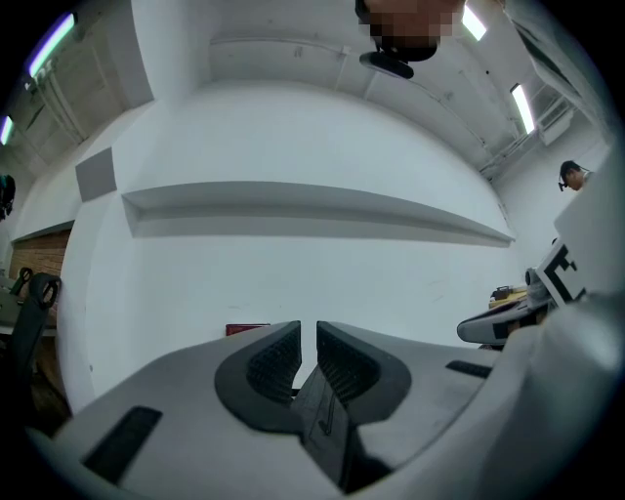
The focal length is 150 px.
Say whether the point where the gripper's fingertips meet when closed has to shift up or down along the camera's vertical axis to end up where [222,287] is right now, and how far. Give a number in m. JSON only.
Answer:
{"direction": "down", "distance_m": 0.094}

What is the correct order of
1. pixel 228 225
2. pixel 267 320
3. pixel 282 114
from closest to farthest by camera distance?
pixel 267 320 < pixel 228 225 < pixel 282 114

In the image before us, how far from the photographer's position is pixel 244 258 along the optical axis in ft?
1.869

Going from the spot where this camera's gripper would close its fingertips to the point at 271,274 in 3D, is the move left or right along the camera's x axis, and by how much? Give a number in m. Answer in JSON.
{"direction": "left", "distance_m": 0.169}

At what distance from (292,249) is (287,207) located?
0.700ft

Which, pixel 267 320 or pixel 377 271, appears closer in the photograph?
pixel 267 320

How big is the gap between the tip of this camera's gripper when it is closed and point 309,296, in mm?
485

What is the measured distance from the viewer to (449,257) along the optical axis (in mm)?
853

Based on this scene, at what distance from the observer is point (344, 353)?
7.7 centimetres

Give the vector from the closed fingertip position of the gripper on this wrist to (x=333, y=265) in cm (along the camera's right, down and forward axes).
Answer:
(8.5, 1.5, 53.2)

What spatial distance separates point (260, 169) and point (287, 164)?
11.8 centimetres

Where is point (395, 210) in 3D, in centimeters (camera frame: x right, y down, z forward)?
(47.5, -22.6, 76.8)

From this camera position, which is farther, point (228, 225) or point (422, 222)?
point (422, 222)

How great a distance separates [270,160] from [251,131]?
0.271 meters

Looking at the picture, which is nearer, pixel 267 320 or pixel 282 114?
pixel 267 320

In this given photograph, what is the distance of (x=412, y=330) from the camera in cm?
61.7

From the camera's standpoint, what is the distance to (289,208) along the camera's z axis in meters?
0.686

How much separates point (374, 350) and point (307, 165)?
2.222ft

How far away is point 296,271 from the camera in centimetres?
59.8

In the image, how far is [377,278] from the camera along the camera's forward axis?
66.6 cm

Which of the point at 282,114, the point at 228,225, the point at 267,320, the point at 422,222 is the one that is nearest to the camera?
the point at 267,320

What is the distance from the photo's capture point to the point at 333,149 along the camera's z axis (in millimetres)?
675

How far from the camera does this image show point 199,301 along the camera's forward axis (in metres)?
0.475

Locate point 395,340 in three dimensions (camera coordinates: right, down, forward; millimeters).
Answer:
(50, 55, 74)

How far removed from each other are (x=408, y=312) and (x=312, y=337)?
1.670 ft

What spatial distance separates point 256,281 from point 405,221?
91.9cm

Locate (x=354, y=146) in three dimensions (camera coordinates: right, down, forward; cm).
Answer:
(24.6, -59.5, 73.4)
